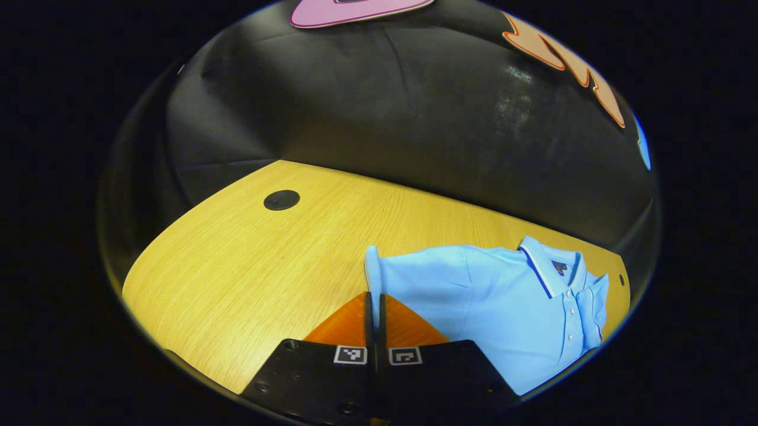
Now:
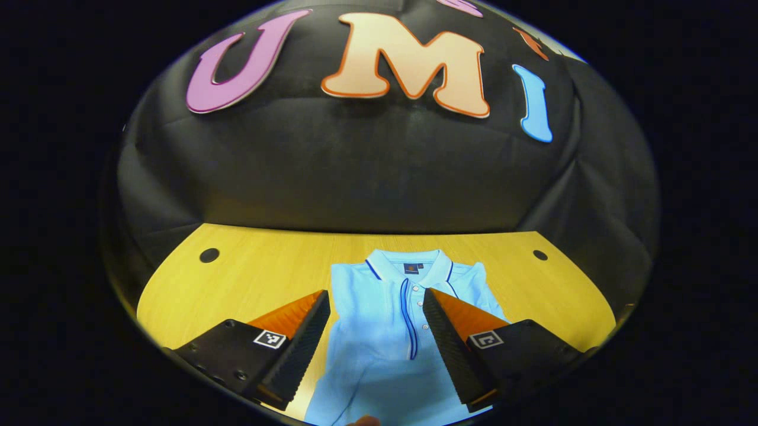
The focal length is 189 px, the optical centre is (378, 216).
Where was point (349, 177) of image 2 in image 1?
[522, 137]
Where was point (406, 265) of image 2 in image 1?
[554, 263]
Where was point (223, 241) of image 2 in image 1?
[306, 183]
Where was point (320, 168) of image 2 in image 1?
[493, 113]
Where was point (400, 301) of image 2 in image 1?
[562, 308]
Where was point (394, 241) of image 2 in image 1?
[535, 231]
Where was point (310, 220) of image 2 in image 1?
[450, 180]
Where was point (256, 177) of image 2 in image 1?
[393, 101]
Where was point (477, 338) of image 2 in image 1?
on the gripper
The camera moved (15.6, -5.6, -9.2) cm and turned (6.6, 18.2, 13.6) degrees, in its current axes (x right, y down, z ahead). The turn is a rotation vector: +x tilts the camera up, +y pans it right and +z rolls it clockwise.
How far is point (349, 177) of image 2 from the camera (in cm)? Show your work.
Same point in image 1: (522, 137)
Lens distortion: too large to triangulate
Depth by eye ≈ 34.5 cm
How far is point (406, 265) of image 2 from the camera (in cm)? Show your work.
Same point in image 1: (554, 263)
Lens distortion: too large to triangulate
Depth by eye ≈ 34.2 cm
